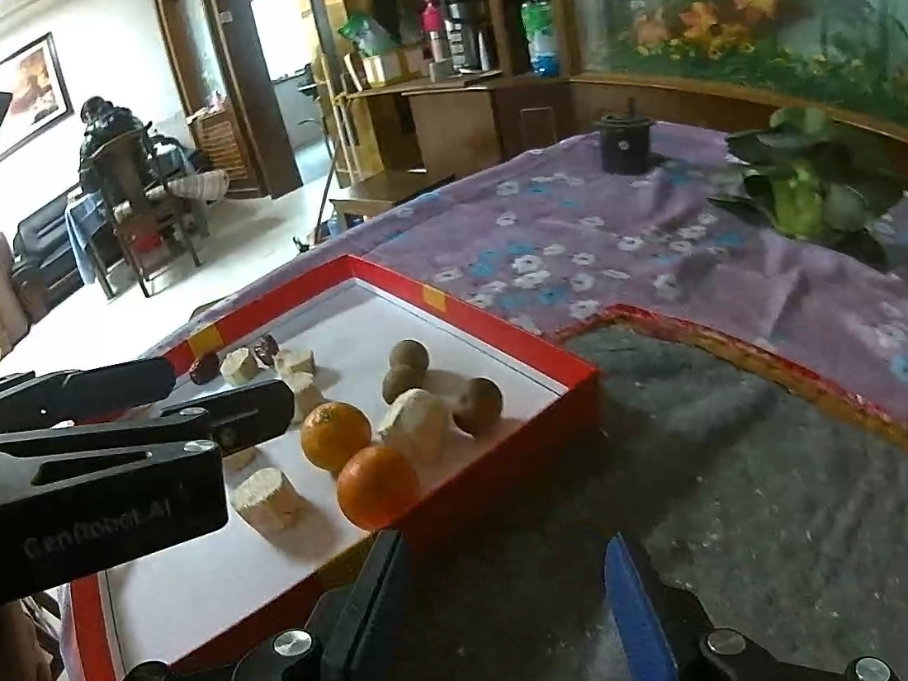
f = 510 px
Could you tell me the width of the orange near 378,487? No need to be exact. 0.03m
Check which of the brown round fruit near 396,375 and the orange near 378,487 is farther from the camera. The brown round fruit
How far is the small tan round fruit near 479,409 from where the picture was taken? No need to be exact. 0.23m
